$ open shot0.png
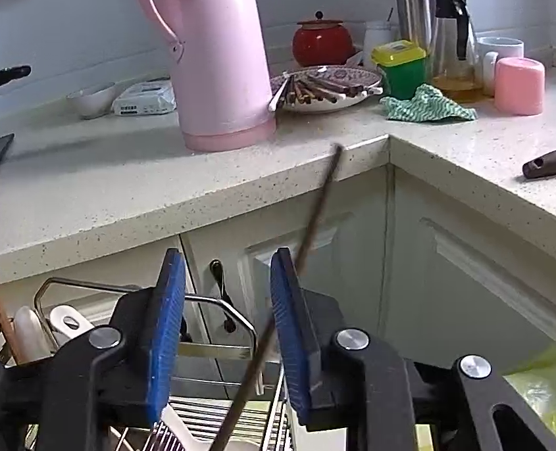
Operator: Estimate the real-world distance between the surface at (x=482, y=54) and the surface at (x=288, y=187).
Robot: 0.375 m.
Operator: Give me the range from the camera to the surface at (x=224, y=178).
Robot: 0.449 m.
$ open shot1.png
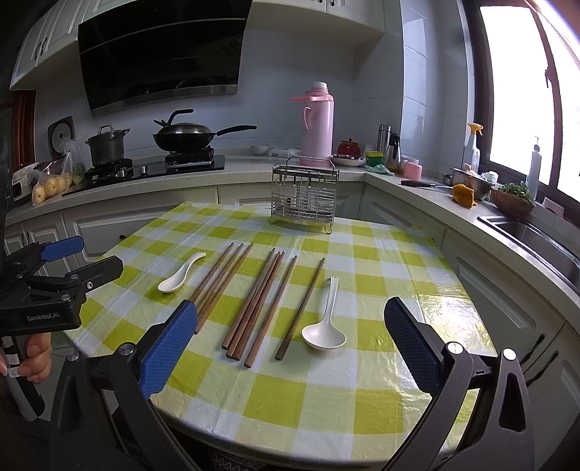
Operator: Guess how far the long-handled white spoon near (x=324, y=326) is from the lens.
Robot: 0.283 m.
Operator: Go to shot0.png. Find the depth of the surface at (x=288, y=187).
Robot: 0.462 m.
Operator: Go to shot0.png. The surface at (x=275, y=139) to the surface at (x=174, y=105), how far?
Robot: 0.271 m.
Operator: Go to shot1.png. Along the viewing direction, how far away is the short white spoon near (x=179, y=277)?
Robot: 0.350 m.
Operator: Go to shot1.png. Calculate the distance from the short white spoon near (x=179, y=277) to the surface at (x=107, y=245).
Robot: 0.677 m.
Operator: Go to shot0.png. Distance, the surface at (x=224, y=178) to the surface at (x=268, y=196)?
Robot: 0.053 m.
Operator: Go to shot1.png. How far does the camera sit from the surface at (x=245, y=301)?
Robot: 0.320 m.
